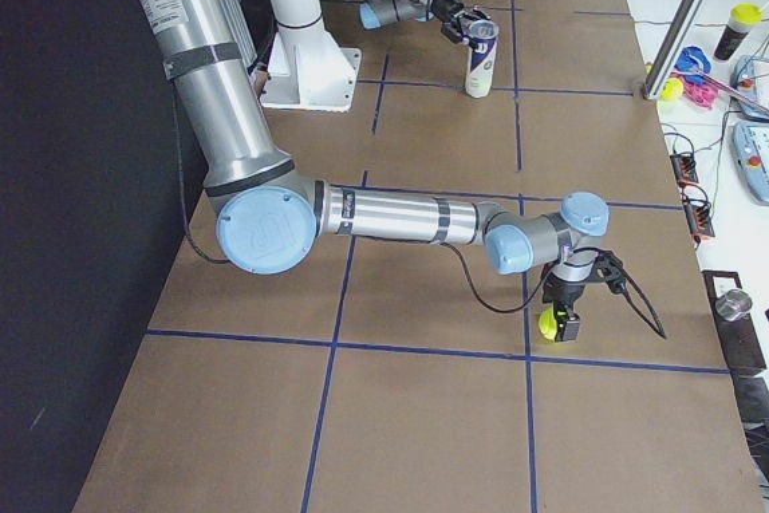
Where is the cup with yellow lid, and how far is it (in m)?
(742, 16), 1.564 m
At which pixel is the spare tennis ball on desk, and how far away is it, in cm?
(671, 89), 154.4 cm
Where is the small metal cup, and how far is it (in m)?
(734, 304), 1.084 m
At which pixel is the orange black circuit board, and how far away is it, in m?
(683, 164), 1.380 m
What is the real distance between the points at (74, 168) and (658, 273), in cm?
120.4
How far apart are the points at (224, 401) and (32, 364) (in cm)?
32.1
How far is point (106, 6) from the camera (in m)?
0.931
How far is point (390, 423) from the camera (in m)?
0.935
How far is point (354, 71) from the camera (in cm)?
146.4
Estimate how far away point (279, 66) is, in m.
1.452
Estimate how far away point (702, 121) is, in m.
1.532
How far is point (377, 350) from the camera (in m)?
1.013
